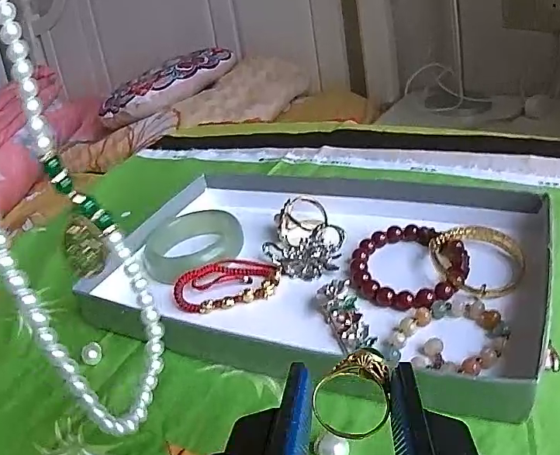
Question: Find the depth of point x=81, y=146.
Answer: Somewhere near 115.1 cm.

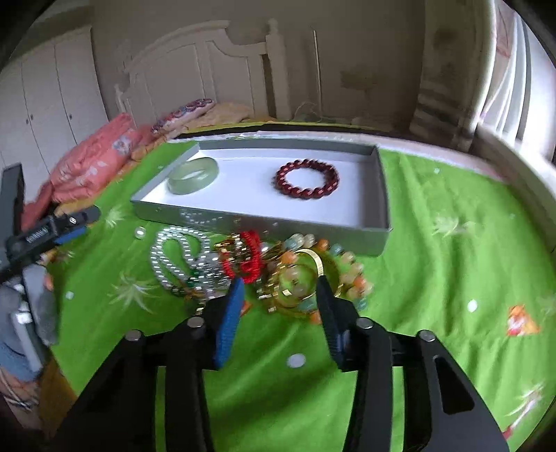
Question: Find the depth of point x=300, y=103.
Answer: Somewhere near 95.6 cm.

